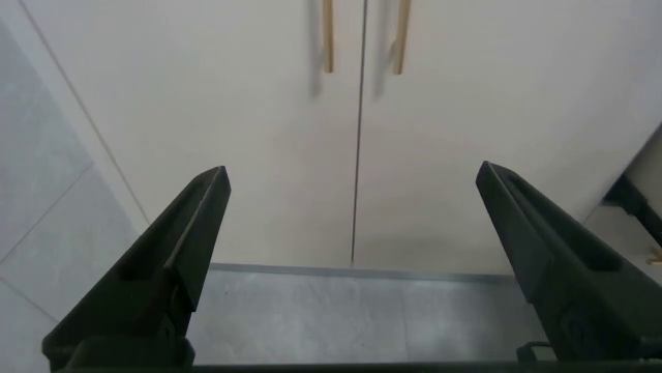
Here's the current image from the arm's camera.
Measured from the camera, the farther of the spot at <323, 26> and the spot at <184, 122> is the spot at <184, 122>.
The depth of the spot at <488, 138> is 18.9 inches.
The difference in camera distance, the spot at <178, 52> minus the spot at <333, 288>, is -14.9 inches.
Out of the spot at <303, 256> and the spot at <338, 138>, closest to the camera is the spot at <338, 138>.
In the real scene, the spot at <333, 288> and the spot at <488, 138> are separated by 19.4 inches, point to point.
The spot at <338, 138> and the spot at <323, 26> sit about 6.2 inches from each other.
